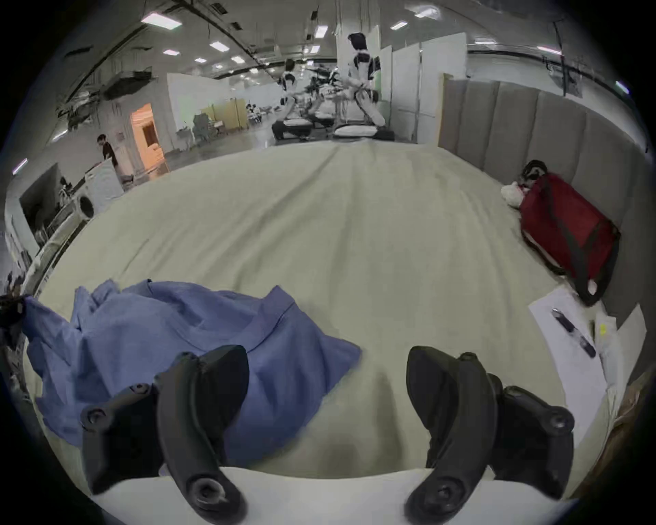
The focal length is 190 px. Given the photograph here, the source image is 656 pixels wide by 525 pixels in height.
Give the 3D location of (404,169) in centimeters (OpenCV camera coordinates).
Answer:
(19.0, -23.2, 42.2)

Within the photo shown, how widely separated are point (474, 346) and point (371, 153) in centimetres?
58.1

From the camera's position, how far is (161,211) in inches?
13.64

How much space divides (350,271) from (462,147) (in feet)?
2.42

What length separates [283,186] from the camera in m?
0.36

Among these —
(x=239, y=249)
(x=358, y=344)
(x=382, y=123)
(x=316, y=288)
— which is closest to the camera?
(x=358, y=344)

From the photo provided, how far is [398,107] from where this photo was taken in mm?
2551

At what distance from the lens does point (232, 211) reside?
0.982 feet

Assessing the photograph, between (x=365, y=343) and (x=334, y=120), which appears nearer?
(x=365, y=343)

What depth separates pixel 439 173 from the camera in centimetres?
41.3

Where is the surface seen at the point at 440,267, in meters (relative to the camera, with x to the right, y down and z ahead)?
(0.127, 0.005, 0.195)

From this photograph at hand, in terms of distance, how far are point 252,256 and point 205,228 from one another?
128 mm

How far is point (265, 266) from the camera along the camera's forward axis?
0.673ft

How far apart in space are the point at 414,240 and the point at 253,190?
312mm

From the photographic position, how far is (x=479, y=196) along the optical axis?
0.33 meters

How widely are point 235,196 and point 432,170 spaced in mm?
480

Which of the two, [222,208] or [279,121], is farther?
[279,121]

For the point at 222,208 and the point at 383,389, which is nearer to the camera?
the point at 383,389

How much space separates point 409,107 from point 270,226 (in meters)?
3.44

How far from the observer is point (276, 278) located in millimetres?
193

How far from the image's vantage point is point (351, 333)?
15.0 cm

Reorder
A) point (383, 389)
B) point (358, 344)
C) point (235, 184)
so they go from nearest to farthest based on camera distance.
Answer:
1. point (383, 389)
2. point (358, 344)
3. point (235, 184)

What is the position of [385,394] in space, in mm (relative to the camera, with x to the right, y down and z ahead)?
(41, 94, 113)
